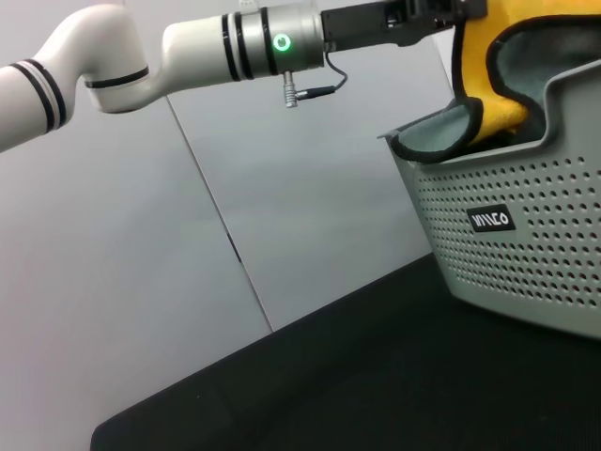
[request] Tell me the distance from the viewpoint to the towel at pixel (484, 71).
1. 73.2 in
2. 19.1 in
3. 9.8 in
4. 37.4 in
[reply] 2.
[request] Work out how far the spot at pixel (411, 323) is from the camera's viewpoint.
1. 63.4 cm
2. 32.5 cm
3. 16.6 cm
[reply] 1.
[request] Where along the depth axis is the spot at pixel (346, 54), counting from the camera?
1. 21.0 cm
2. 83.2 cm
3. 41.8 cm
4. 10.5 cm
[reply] 2.
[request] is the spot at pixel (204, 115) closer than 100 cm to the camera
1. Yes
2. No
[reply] 1.
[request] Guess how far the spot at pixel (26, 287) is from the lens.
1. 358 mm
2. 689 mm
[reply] 2.
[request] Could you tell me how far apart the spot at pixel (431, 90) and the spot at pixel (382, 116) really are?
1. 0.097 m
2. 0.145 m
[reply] 1.
